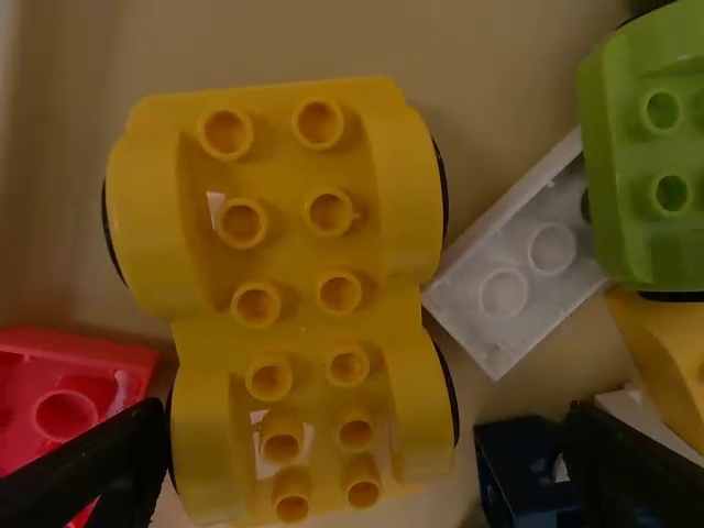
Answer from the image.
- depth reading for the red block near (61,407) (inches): 3.6
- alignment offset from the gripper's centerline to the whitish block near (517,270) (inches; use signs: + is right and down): 1.4, -1.1
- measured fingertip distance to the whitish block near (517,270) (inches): 2.0
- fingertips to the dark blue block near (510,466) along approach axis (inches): 0.3
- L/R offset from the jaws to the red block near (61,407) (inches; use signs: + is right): -2.5
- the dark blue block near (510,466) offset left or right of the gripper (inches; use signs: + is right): 1.5
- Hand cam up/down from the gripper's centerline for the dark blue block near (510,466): down
